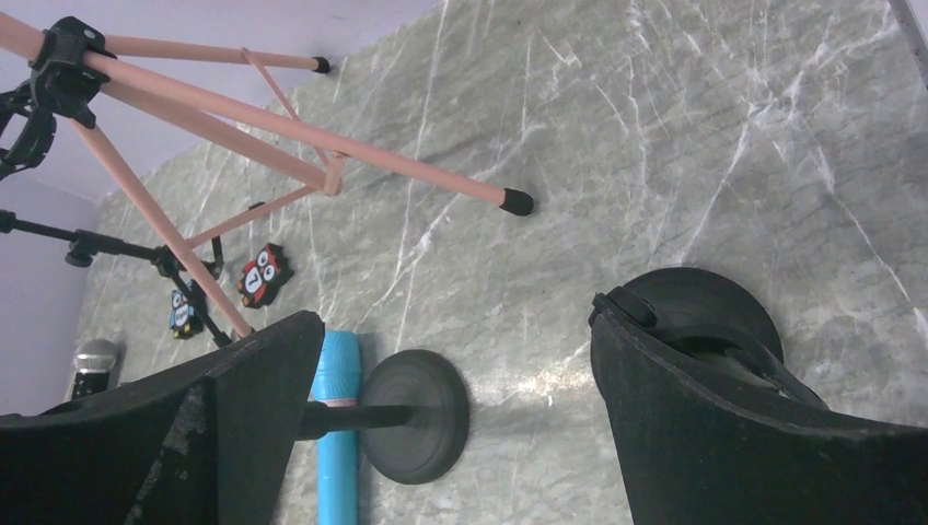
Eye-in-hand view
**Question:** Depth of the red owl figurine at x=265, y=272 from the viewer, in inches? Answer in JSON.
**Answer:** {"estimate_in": 21.2}

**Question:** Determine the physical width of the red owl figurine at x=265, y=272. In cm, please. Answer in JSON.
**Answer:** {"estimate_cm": 7.3}

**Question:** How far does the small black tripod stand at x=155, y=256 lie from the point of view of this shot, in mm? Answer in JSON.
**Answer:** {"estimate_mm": 529}

